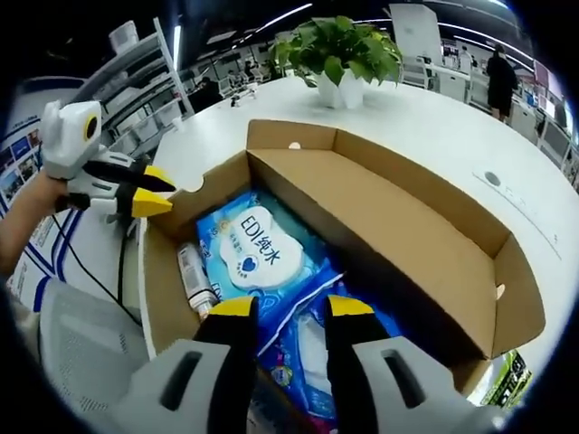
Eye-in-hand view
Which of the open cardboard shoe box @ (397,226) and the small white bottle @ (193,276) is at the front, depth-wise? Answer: The open cardboard shoe box sits closer.
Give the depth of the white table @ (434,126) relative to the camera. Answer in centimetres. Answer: I'd say 33.9 cm.
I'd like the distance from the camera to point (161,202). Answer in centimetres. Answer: 16.8 cm from the camera.
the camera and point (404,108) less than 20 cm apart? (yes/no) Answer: No.
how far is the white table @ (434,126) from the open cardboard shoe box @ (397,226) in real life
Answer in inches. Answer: Roughly 16.6 in in a straight line.
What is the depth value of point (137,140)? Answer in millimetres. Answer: Estimated at 1536 mm.
